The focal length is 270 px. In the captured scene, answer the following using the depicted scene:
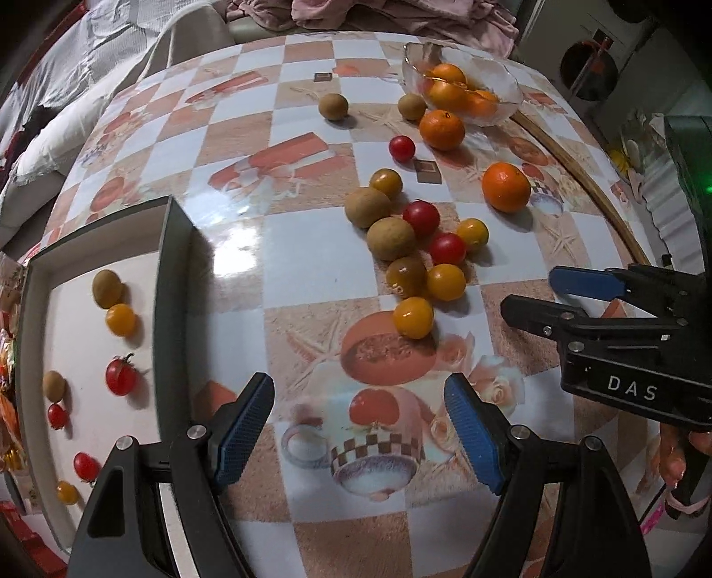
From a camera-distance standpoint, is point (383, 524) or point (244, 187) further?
point (244, 187)

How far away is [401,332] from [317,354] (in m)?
0.05

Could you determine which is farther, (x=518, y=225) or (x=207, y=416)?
(x=518, y=225)

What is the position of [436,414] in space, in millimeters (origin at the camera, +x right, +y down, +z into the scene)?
(42, 60, 137)

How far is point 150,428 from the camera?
0.389ft

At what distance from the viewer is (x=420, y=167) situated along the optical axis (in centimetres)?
18.5

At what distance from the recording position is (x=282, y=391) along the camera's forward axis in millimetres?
136

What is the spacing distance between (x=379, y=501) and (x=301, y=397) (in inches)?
2.90

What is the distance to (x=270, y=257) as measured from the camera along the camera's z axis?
0.16 meters

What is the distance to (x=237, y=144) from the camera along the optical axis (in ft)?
0.60

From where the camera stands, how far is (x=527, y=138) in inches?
8.40

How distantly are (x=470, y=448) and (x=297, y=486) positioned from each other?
9.6cm

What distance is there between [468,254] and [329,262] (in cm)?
8.9

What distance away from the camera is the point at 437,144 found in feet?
0.59

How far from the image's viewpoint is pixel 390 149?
0.17m

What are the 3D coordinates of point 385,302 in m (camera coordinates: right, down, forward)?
(0.015, -0.001, 0.153)

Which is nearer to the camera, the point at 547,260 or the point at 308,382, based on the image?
the point at 308,382

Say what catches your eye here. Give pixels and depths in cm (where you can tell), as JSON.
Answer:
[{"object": "grey tray", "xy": [171, 276], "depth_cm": 13.0}, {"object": "red tomato", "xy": [119, 377]}]
